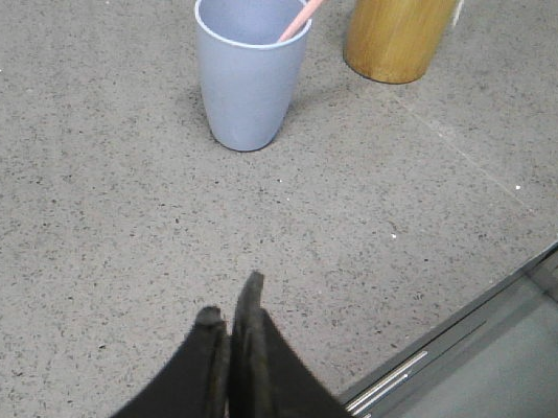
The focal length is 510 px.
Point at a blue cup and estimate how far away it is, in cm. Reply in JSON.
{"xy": [249, 72], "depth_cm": 33.3}
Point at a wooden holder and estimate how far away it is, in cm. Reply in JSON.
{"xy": [395, 36], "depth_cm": 43.3}
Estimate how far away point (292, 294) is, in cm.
33.5
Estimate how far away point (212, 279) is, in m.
0.339
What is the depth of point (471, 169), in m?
0.412
